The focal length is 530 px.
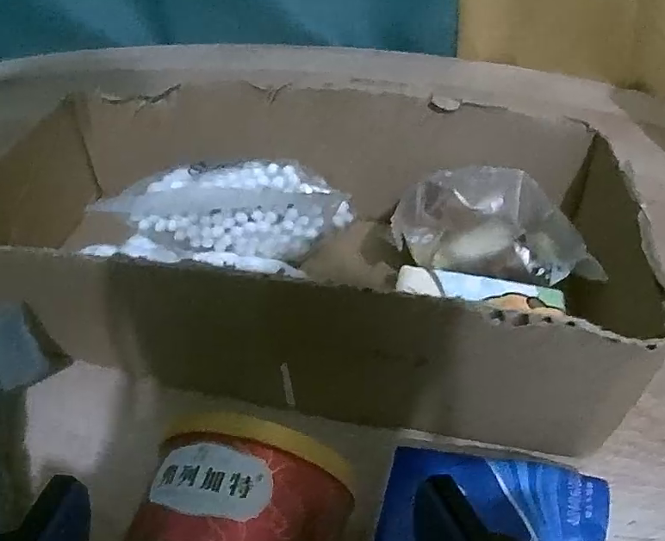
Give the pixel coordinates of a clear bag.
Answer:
[492,223]

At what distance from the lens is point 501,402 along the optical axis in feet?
0.502

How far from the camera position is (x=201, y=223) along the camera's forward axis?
7.22 inches

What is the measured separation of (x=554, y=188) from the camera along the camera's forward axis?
0.221m

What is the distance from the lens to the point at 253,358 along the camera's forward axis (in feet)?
0.540

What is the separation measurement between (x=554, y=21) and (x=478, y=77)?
93mm

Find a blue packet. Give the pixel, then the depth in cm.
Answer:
[543,516], 13.7 cm

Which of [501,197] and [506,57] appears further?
[506,57]

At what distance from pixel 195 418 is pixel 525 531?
100 mm

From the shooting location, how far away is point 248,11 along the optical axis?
1.504 feet

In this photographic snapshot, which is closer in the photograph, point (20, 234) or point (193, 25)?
point (20, 234)

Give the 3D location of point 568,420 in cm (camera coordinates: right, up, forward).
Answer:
(7.5, -4.4, 15.1)

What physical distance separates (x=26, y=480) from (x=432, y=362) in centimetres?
14.9

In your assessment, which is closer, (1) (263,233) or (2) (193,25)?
(1) (263,233)

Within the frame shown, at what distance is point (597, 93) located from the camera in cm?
40.9

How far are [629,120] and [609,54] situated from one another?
0.082m

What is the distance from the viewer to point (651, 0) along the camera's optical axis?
357 millimetres

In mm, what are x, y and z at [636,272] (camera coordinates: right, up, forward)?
(98, 2, 151)

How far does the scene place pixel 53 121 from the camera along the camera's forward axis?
0.233 m

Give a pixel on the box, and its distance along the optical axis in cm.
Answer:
(345, 361), 15.5 cm
